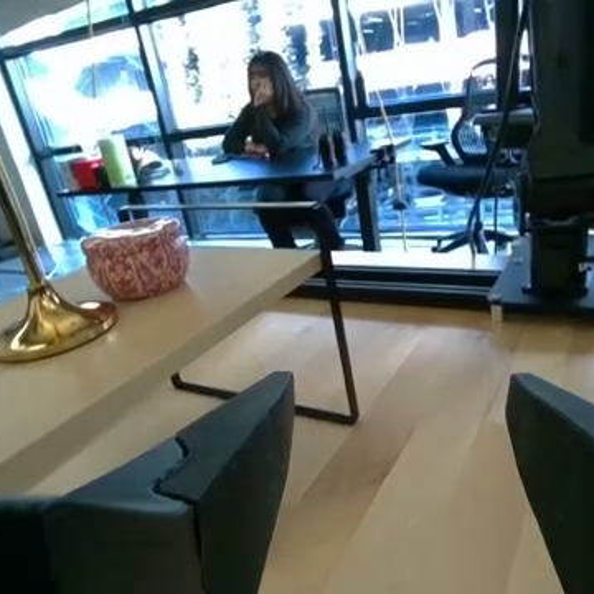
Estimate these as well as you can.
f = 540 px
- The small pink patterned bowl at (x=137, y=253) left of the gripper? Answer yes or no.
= yes
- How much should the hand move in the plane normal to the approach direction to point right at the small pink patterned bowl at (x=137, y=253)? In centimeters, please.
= left: 14; down: 3
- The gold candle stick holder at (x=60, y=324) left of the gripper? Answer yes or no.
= yes
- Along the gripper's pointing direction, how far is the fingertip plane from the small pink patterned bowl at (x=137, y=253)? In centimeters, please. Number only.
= 22
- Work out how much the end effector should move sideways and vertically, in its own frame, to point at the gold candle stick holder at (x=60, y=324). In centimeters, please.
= left: 17; down: 6
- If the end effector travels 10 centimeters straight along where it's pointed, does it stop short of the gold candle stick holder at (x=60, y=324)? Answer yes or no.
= yes
